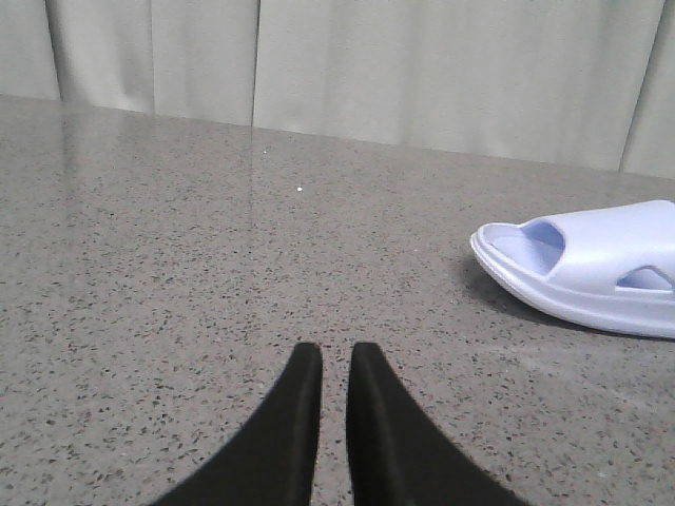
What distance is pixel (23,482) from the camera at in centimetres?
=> 17.5
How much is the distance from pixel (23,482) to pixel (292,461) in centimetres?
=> 15.4
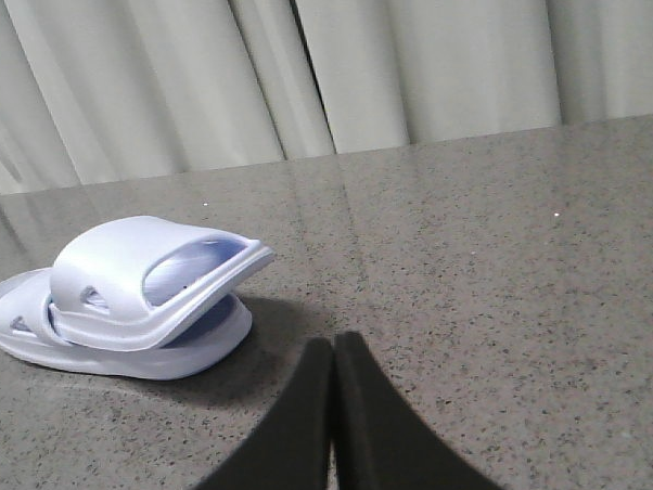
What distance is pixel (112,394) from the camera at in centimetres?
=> 35.0
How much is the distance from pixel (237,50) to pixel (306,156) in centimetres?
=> 15.5
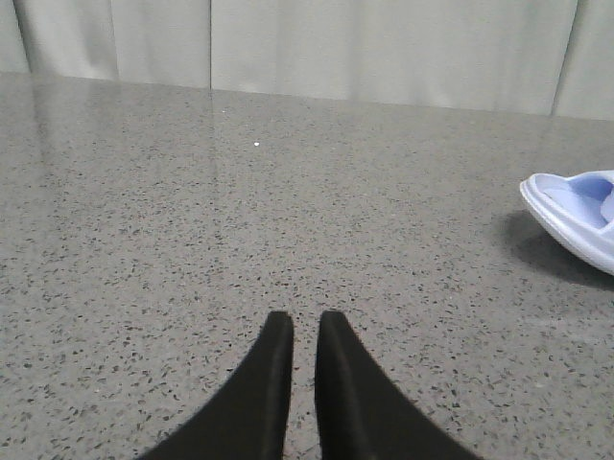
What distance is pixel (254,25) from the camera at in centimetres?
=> 57.8
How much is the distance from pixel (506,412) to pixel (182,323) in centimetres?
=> 14.4
